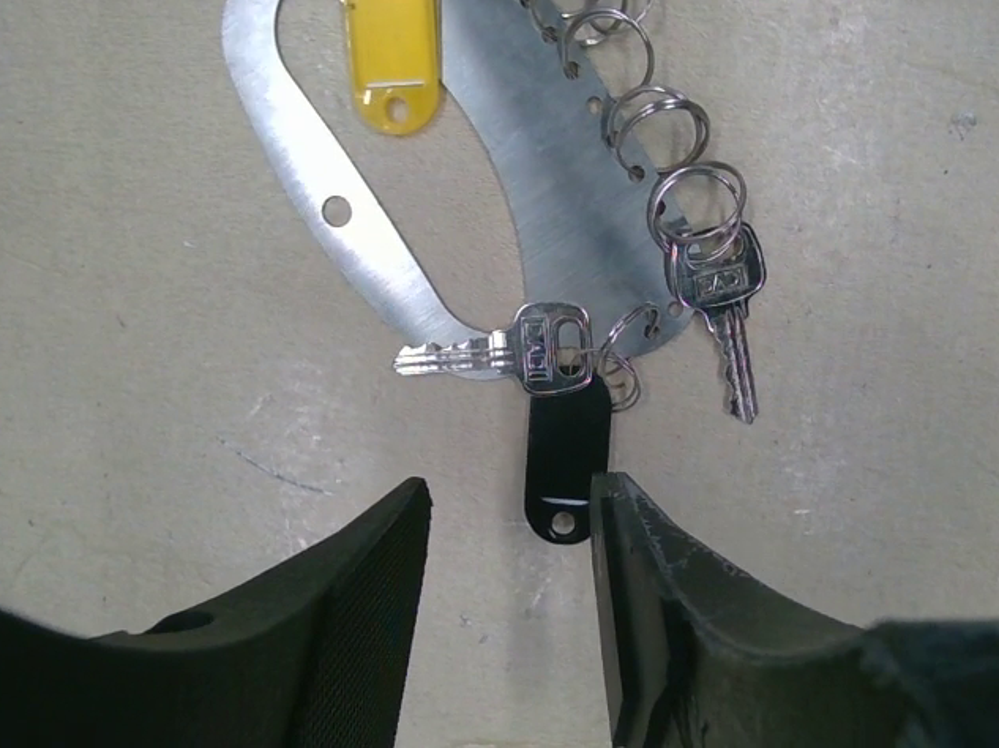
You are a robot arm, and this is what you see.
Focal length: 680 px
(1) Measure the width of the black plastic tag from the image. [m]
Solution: 0.021
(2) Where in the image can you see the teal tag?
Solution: Can't see any teal tag
